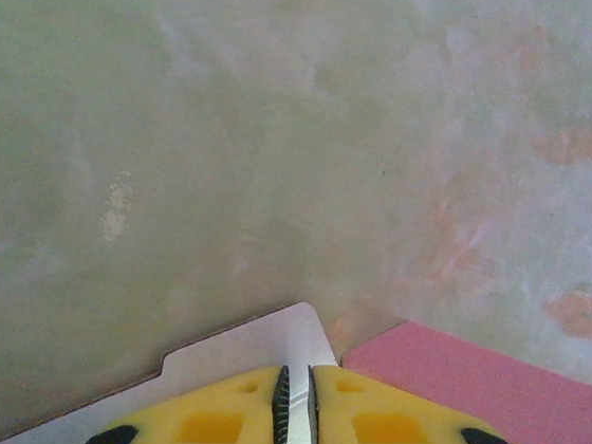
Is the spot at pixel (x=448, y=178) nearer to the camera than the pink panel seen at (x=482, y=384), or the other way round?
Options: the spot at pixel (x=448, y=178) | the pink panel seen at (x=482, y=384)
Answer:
the pink panel seen at (x=482, y=384)
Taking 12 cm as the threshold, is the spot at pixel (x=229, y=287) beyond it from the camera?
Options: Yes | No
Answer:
No
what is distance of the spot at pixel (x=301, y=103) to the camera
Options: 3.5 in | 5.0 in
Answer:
3.5 in
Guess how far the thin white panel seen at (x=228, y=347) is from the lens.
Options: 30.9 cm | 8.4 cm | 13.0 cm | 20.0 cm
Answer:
8.4 cm
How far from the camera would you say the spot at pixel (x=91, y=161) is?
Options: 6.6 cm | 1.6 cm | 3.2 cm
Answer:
6.6 cm
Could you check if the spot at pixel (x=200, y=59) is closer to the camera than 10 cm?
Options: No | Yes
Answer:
Yes
